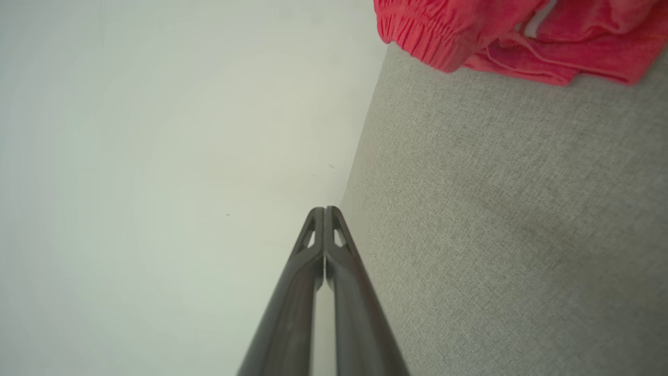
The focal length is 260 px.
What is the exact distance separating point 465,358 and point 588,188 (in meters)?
0.13

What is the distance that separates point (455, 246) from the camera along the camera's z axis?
0.649 ft

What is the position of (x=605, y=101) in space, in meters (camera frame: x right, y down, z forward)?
(0.132, -0.052, 0.117)

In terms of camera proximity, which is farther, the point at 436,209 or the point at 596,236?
the point at 436,209

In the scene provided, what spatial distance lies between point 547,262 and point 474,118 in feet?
0.38

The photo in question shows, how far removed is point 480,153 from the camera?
0.19 m

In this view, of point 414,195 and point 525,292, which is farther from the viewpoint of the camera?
point 414,195

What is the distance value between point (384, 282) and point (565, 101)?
8.77 inches

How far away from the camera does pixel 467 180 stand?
19.5cm

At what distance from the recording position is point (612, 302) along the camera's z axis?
0.11 m

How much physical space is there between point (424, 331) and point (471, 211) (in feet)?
0.37

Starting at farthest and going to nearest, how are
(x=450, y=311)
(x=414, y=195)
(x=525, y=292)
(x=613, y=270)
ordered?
(x=414, y=195), (x=450, y=311), (x=525, y=292), (x=613, y=270)

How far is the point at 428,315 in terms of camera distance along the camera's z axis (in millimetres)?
217

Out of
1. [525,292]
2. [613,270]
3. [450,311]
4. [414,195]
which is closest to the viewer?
[613,270]

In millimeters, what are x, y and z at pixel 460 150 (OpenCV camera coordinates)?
(102, -47, 205)

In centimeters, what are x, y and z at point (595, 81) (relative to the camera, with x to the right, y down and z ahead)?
(13.2, -6.4, 12.1)

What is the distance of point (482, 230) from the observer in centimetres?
17.7

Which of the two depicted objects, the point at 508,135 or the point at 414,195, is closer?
the point at 508,135

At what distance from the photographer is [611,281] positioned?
0.11 meters

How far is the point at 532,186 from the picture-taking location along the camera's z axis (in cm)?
14.8

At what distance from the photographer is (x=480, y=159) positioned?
186 mm

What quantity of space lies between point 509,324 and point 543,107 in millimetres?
131
